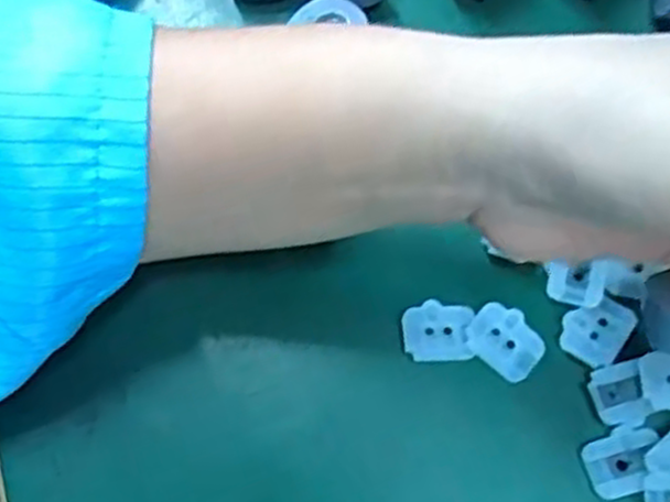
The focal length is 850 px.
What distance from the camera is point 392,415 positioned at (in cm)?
26.0

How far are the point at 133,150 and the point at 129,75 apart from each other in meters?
0.02

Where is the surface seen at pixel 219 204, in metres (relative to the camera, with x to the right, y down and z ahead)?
(-0.028, -0.011, 0.208)

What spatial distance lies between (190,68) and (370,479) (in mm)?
137

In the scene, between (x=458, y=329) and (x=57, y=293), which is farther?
(x=458, y=329)

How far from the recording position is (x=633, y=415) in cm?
24.2

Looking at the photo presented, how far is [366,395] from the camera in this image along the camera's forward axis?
260mm

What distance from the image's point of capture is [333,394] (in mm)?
260

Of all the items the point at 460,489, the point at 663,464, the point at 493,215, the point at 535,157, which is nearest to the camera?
the point at 535,157

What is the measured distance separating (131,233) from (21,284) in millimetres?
30

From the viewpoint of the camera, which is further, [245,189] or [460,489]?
[460,489]

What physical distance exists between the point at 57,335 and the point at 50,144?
0.182 feet

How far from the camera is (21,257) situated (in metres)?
0.21

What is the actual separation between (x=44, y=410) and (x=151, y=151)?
0.314 feet

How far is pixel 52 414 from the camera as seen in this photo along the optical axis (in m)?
0.25

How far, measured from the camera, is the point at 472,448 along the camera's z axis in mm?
258

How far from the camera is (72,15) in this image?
210mm

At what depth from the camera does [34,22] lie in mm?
205

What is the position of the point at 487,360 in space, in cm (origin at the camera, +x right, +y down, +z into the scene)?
(4.4, 3.2, 25.1)

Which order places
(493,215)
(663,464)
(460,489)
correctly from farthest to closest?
(460,489) > (663,464) > (493,215)

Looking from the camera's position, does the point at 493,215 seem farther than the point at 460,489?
No

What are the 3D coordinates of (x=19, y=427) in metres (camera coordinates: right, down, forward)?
(-0.093, 0.052, 0.247)
